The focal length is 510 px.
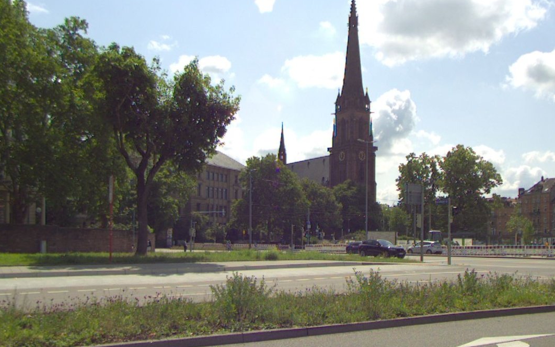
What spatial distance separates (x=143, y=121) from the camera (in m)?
25.2

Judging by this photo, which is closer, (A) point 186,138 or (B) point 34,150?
(A) point 186,138

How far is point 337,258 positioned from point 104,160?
2409 centimetres

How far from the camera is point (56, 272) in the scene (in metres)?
17.6

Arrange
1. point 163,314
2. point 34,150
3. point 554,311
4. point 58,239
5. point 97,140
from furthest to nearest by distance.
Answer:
point 58,239
point 97,140
point 34,150
point 554,311
point 163,314

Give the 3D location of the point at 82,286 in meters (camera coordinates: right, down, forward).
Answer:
(-5.24, 2.89, 13.53)

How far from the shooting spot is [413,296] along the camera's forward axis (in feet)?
30.6

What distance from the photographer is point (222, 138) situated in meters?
26.6

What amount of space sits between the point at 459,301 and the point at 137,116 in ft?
72.6

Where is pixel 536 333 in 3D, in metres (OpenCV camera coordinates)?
(3.74, 2.22, 7.25)

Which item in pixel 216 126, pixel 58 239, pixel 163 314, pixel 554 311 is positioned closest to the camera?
pixel 163 314

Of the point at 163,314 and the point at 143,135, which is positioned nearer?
the point at 163,314

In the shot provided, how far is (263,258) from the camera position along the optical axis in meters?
22.9

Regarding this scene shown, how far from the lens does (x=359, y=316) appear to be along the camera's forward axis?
7721 millimetres

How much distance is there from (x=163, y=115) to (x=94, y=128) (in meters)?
15.4

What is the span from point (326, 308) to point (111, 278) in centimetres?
1017

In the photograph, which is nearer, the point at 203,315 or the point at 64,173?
the point at 203,315

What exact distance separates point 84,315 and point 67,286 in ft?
25.1

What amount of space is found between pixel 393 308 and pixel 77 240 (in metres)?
41.3

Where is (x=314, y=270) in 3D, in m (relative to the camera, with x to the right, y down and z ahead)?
(1.39, 3.50, 19.02)

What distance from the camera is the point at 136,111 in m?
27.0

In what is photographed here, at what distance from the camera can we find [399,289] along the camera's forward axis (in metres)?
10.2

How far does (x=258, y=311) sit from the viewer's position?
24.7 ft
